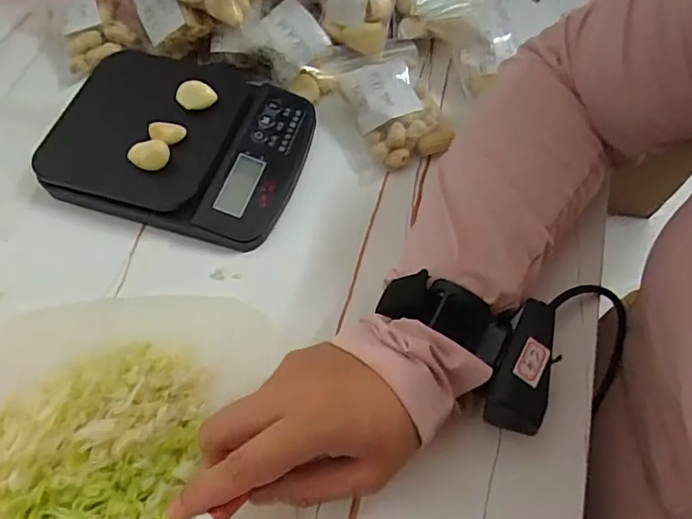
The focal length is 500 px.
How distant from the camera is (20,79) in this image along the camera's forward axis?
1.436 ft

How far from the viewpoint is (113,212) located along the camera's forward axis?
1.185 ft

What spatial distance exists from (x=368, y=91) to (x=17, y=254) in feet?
0.90

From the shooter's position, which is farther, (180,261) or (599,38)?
(180,261)

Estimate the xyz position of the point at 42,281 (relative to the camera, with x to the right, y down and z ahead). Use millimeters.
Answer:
(-204, 15, 338)

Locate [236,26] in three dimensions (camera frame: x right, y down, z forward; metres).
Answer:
(-0.087, -0.185, 0.400)

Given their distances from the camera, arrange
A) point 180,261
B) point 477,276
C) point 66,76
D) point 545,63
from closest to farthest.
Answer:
point 477,276 → point 545,63 → point 180,261 → point 66,76

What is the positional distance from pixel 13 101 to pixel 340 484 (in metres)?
0.42

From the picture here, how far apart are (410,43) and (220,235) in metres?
0.22

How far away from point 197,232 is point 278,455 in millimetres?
175

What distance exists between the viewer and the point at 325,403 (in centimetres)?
22.4

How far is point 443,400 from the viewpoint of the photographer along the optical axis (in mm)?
252

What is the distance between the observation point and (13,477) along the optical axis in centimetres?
25.7

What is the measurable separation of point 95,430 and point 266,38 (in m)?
0.30

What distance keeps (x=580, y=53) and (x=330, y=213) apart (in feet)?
0.62

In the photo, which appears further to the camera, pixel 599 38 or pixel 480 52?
pixel 480 52

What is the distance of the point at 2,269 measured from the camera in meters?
0.35

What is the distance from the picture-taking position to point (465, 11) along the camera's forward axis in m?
0.40

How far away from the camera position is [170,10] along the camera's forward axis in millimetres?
404

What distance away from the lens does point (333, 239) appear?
36.4 cm

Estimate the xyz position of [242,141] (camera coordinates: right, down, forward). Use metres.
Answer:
(-0.076, -0.087, 0.369)

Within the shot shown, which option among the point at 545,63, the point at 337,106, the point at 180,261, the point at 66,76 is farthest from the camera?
the point at 66,76

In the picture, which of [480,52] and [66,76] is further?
[66,76]
